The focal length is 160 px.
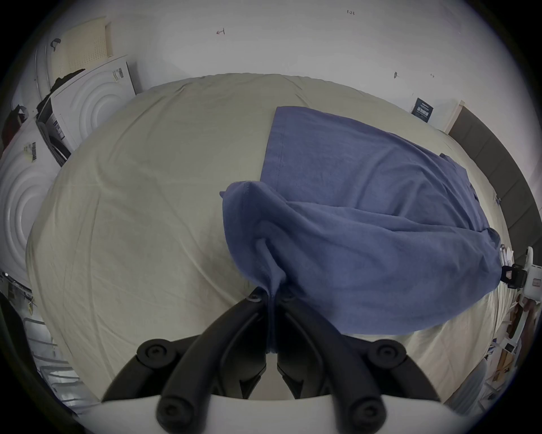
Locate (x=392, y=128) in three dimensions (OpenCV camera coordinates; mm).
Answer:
(321, -236, 303)

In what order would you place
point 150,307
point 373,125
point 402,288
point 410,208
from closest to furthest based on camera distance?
point 150,307
point 402,288
point 410,208
point 373,125

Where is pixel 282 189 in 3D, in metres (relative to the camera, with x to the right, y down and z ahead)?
(0.012, -0.030, 0.168)

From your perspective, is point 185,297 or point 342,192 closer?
point 185,297

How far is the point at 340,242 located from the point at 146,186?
23.2 centimetres

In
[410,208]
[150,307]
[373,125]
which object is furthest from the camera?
[373,125]

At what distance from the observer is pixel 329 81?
549 mm

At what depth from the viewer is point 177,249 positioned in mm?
129

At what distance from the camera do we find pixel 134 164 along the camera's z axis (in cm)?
18.4

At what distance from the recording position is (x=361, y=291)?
125 millimetres

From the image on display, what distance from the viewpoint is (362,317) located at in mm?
116

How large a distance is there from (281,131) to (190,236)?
0.197 meters

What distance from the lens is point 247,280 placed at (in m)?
0.121

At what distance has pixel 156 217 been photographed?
0.143m

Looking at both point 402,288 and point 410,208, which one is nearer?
point 402,288

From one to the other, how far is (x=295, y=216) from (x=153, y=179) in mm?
182

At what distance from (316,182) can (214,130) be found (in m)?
0.181

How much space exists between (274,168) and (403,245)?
17.3 centimetres

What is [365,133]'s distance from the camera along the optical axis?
23.9 cm

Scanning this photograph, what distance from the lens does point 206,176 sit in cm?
17.2

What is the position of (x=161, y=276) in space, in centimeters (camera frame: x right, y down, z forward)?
(-9.8, 5.3, 11.5)

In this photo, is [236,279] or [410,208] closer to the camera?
[236,279]

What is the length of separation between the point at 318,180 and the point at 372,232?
0.084m
